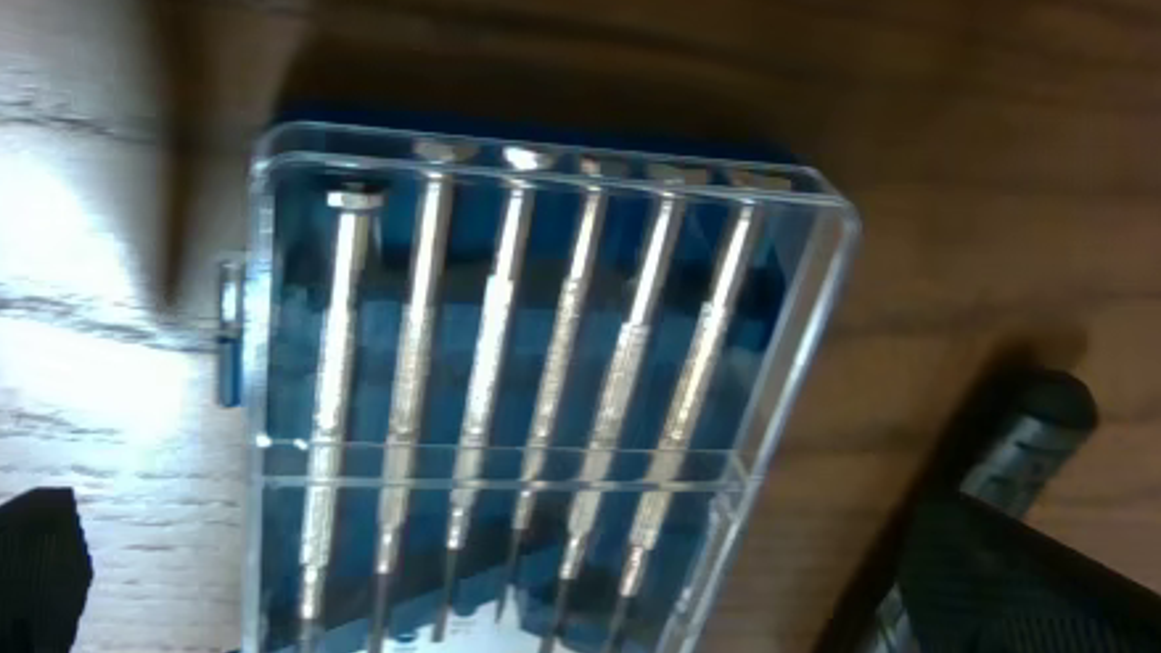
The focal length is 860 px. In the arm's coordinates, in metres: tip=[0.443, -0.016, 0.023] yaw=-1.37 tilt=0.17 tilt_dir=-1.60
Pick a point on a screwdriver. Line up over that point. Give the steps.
Screwdriver: pixel (527, 159)
Going straight down, the gripper lands at: (454, 415)
Error right in the image ≈ 0.009 m
Error up in the image ≈ 0.037 m
Image right, in the arm's axes = (cos(yaw), sin(yaw)) = (cos(-1.37), sin(-1.37)) = (0.199, -0.980)
Image up, in the arm's axes = (-sin(yaw), cos(yaw)) = (0.980, 0.199)
Move = error right · image right + error up · image up = 0.009 · (0.199, -0.980) + 0.037 · (0.980, 0.199) = (0.038, -0.001) m
Goal = tip + move = (0.443, -0.016) + (0.038, -0.001) = (0.481, -0.017) m
Length of the move = √(0.038² + (-0.001)²) = 0.038 m
Lined up before moving (within 0.02 m)? 0.038 ≥ 0.02, so no
